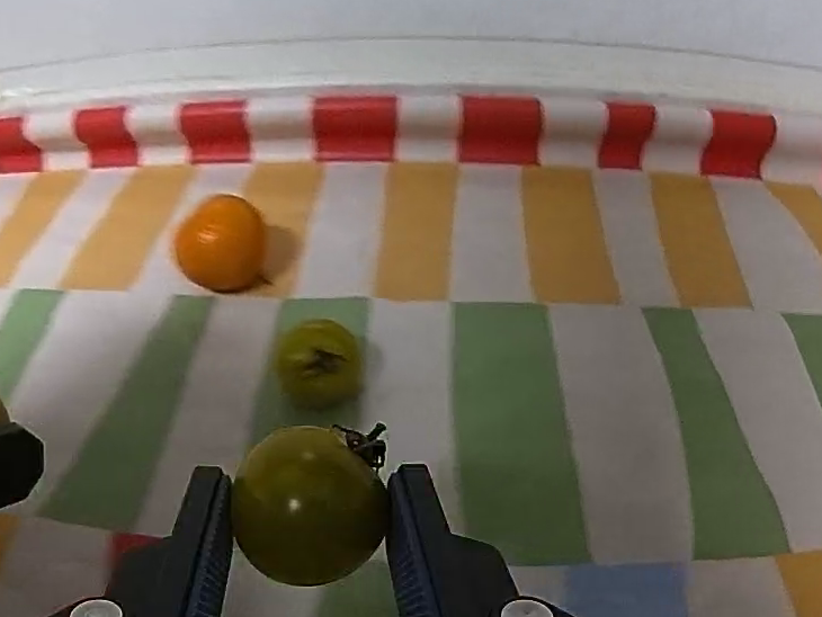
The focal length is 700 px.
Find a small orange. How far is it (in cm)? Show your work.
Location: (220, 242)
Opposite edges: (219, 195), (219, 292)
Apparent size = 292 - 195 = 97 px
True size ≈ 3.9 cm
Distance from the camera = focal length · true size / apparent size = 700 · 3.9 / 97 = 28.1 cm
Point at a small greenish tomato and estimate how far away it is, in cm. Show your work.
Location: (320, 355)
Opposite edges: (319, 319), (319, 409)
Apparent size = 409 - 319 = 90 px
True size ≈ 3.0 cm
Distance from the camera = focal length · true size / apparent size = 700 · 3.0 / 90 = 23.3 cm
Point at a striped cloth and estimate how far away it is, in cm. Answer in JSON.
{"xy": [689, 359], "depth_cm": 23.4}
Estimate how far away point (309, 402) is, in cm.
23.3
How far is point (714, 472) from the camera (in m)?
0.196
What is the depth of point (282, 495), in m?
0.109
